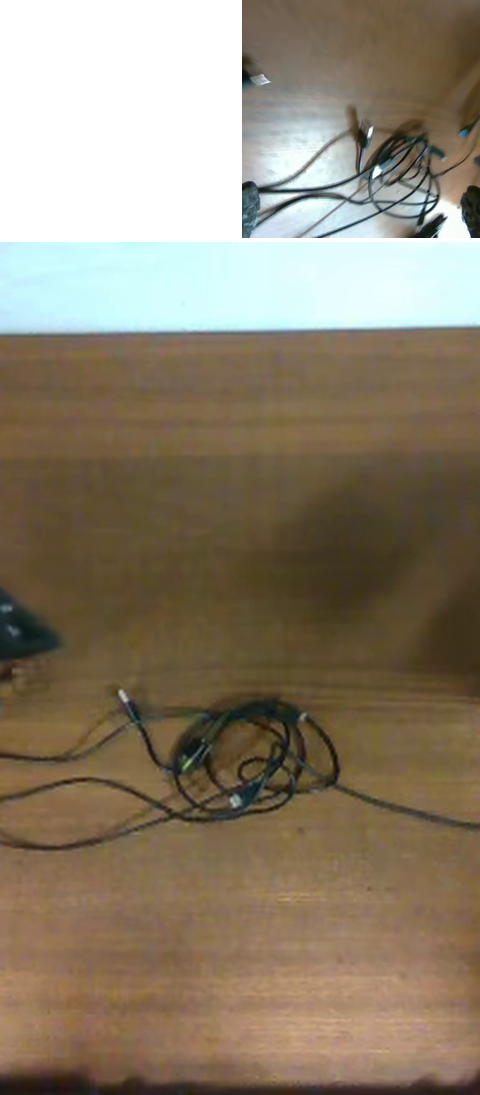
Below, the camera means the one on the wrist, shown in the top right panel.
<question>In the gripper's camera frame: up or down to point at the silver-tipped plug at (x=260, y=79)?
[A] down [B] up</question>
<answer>[B] up</answer>
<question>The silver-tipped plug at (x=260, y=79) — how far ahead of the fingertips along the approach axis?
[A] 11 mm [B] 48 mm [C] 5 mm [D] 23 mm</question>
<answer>[B] 48 mm</answer>
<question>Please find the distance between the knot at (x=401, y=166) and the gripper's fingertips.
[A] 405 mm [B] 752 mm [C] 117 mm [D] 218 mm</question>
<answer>[D] 218 mm</answer>
